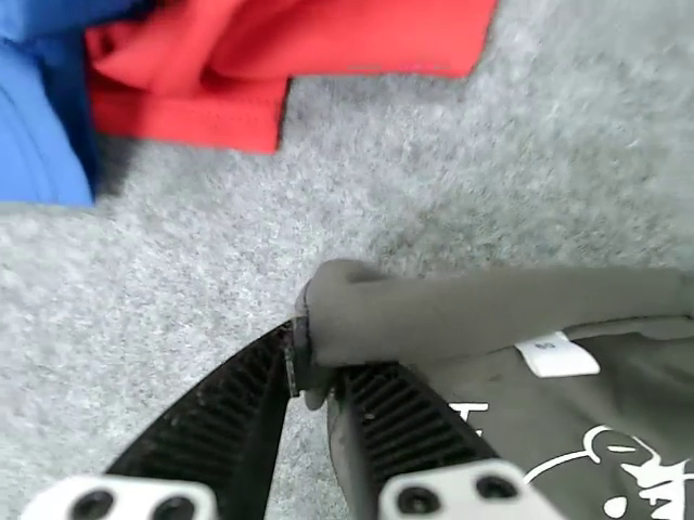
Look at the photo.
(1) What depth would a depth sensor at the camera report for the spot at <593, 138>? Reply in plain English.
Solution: The distance between the lens and the spot at <593, 138> is 17.4 cm.
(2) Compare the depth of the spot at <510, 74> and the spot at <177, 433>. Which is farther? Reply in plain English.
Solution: Comparing the spot at <510, 74> with the spot at <177, 433>, the object at greater depth is the spot at <510, 74>.
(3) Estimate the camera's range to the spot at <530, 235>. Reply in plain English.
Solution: From the lens, the spot at <530, 235> is about 18.4 cm away.
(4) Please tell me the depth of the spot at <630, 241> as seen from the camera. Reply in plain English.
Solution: The spot at <630, 241> is at a depth of 18.5 cm.
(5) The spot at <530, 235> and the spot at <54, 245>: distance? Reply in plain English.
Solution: A straight line from the spot at <530, 235> to the spot at <54, 245> would be 17.8 cm long.
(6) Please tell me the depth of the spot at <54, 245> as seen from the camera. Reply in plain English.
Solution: Seen from the camera, the spot at <54, 245> lies at a depth of 18.6 cm.
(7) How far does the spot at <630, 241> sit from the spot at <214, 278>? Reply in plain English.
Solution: The 3D distance between the spot at <214, 278> and the spot at <630, 241> comes to 15.8 cm.
